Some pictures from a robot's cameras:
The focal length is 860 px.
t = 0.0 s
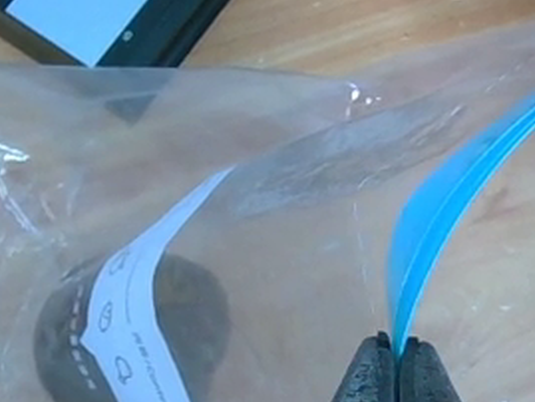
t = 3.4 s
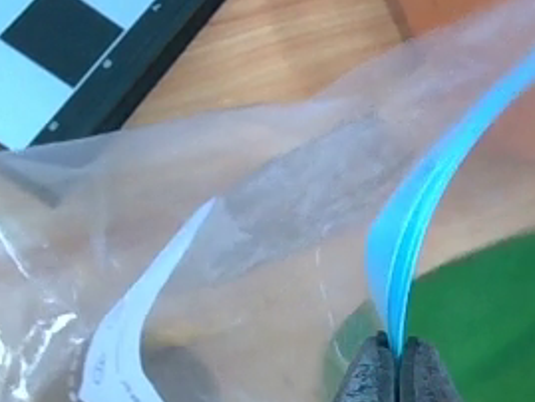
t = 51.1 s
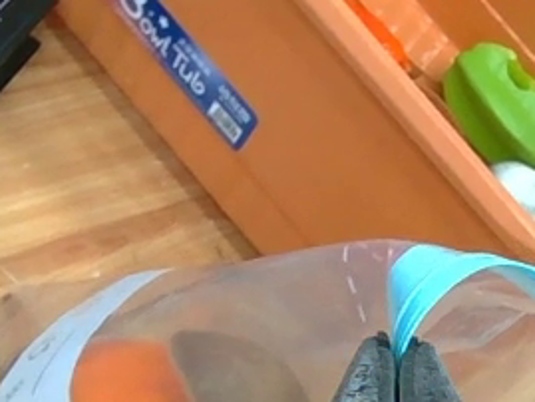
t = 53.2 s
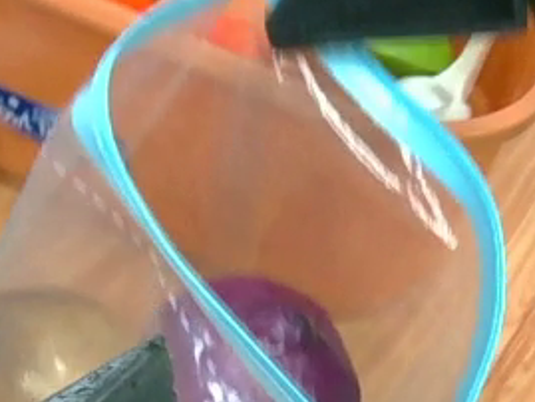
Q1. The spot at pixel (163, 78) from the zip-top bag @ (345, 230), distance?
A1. I get 73 mm.

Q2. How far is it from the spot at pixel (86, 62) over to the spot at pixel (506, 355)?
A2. About 270 mm.

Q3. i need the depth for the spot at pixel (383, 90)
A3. I'd estimate 266 mm.

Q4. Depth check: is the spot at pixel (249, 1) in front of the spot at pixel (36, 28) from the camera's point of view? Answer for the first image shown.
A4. no

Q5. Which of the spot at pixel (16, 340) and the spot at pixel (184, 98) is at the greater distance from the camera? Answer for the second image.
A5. The spot at pixel (184, 98) is the farther one.

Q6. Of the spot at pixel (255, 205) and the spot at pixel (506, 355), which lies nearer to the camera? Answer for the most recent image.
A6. The spot at pixel (255, 205) is nearer the lens.

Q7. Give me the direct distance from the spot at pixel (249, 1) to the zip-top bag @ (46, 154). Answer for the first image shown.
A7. Roughly 106 mm in a straight line.

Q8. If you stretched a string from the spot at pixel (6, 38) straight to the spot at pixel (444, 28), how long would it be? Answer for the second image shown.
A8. Roughly 186 mm.

